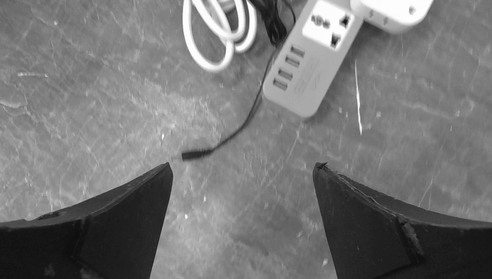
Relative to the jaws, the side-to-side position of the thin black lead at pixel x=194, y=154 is 0.046 m left.
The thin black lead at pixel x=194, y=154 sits 0.239 m from the camera.
